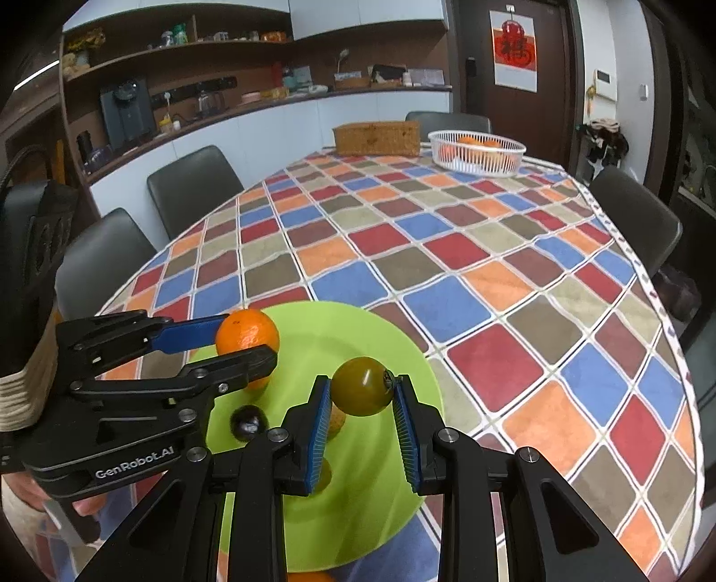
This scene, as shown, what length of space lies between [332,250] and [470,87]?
6.793 ft

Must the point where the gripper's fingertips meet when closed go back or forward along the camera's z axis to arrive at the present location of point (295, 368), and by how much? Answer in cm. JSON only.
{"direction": "forward", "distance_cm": 8.9}

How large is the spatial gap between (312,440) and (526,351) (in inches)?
8.18

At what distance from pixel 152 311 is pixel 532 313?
1.553 feet

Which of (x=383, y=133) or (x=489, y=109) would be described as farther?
(x=489, y=109)

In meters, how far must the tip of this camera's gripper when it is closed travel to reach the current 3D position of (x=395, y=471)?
0.067

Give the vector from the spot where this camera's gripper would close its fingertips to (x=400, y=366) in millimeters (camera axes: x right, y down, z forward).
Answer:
(27, 6, 69)

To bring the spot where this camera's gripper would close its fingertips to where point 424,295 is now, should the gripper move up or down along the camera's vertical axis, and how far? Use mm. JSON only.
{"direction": "up", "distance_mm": 49}

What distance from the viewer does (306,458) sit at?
0.071 metres

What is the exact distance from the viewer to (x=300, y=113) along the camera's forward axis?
1.379m

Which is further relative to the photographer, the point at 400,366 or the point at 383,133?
the point at 383,133

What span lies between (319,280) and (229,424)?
182 millimetres

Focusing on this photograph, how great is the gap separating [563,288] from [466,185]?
331 millimetres

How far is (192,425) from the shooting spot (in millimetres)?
76

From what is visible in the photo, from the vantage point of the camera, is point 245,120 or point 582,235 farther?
point 245,120

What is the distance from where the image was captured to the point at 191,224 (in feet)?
2.771

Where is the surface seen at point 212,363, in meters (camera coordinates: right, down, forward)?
(-0.069, 0.026, 0.113)

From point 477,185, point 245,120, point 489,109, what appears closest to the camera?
point 477,185

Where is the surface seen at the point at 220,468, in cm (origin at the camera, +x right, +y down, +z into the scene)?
(-4.2, 4.8, 6.4)

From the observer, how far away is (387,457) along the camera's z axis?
15.5 cm

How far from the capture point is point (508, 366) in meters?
0.204

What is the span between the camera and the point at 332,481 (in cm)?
15.1

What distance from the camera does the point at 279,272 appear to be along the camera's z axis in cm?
33.0

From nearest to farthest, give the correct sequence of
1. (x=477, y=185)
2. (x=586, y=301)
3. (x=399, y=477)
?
(x=399, y=477) < (x=586, y=301) < (x=477, y=185)

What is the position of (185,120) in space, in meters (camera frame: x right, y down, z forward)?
(-0.985, -1.046, 1.027)

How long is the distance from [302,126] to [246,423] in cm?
178.6

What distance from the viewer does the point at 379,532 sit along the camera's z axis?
11.5cm
